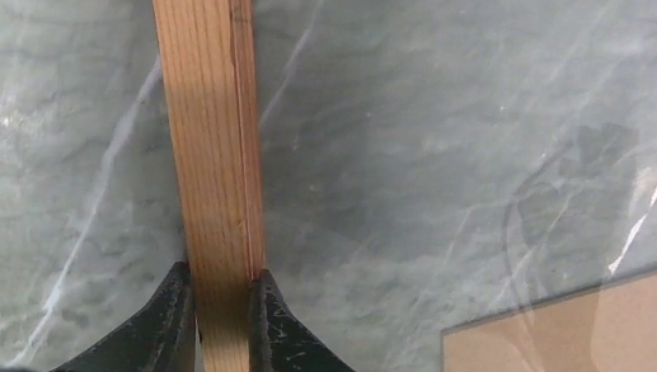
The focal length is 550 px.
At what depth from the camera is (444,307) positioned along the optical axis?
18.8 cm

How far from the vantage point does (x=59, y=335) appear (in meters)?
0.15

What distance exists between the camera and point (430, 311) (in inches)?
7.34

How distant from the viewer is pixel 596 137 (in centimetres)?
17.3

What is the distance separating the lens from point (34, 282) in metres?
0.14

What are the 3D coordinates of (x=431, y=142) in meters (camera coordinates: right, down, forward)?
(0.027, -0.012, 0.156)

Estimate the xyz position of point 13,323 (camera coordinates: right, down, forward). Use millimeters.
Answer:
(-88, 38, 141)

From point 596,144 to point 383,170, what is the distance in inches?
2.64

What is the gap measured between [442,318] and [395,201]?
0.05m

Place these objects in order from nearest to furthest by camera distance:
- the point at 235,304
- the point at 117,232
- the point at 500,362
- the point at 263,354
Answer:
1. the point at 263,354
2. the point at 235,304
3. the point at 117,232
4. the point at 500,362

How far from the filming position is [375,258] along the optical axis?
0.17m

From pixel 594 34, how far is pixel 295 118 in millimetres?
83

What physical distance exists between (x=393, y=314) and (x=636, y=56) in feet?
0.33

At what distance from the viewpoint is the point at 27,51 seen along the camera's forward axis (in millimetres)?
113

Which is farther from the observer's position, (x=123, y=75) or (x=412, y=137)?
(x=412, y=137)

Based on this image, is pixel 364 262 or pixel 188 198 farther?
pixel 364 262

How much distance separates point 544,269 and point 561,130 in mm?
51

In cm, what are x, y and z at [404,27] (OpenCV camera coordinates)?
(1.8, -3.8, 13.9)

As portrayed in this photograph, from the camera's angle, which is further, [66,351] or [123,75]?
[66,351]

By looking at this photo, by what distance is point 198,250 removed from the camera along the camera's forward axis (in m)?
0.13

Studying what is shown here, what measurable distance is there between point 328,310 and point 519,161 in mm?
72

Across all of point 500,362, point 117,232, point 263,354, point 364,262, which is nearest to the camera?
point 263,354

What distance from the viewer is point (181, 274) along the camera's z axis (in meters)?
0.13
